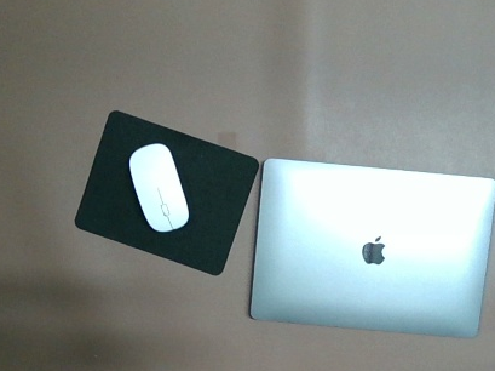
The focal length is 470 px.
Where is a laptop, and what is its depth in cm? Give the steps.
Pixel: (380, 249)
Edges: (257, 238), (486, 259)
Apparent size = sqrt((486 - 257)**2 + (259 - 238)**2) = 230 px
True size ~ 30.1 cm
Depth = focal length * true size / apparent size = 470 * 30.1 / 230 = 61.5 cm
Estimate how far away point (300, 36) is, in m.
0.598
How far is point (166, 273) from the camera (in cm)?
62.4
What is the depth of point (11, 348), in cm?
63.5
